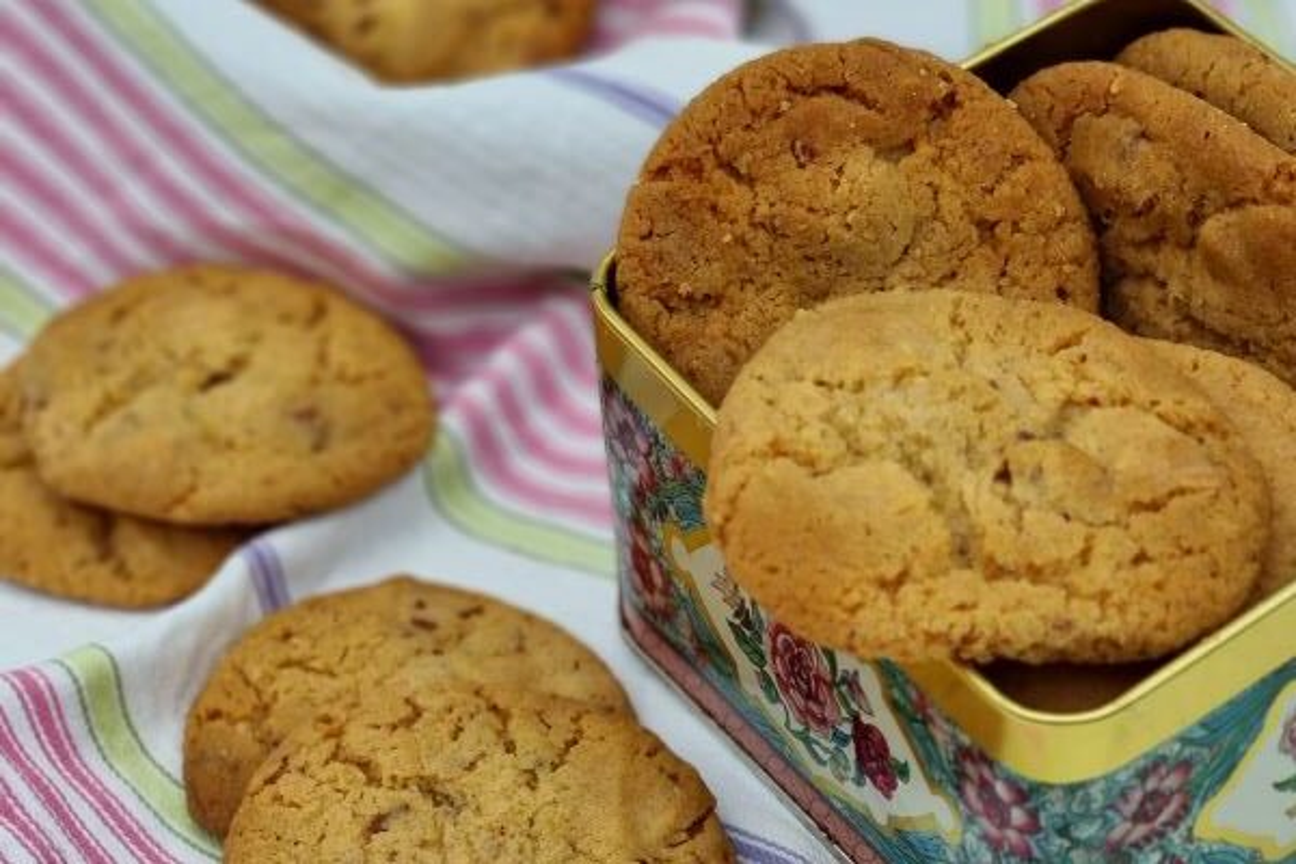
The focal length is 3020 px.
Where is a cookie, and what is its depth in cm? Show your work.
Location: (981, 487)
Opposite edges: (713, 448), (1266, 525)
Size in the image = √((1266 − 713)² + (525 − 448)²) = 558 px
Actual size ≈ 7.4 cm
Depth = focal length × actual size ÷ size in the image = 3020 × 7.4 ÷ 558 = 40.1 cm
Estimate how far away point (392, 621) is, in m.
0.504
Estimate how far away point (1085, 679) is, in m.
0.400
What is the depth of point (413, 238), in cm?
58.2
